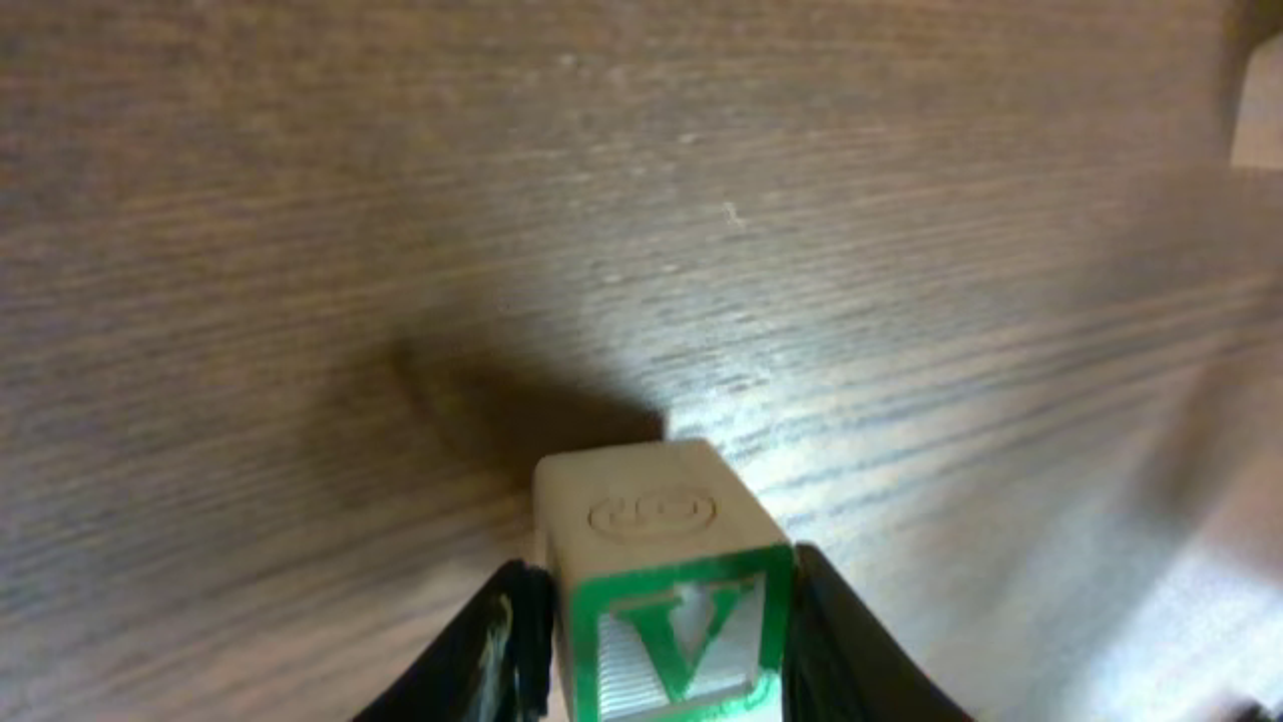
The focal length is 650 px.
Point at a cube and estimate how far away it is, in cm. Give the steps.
Position in the image: (662, 538)
Opposite edges: (560, 596), (791, 567)
Span in pixels = √((791 - 560)² + (596 - 567)²) = 233 px
Physical span ≈ 2.8 cm
Distance = focal length · physical span / span in pixels = 650 · 2.8 / 233 = 7.8 cm
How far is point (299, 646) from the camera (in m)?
0.094
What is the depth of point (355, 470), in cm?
9.0
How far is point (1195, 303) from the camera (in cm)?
20.2
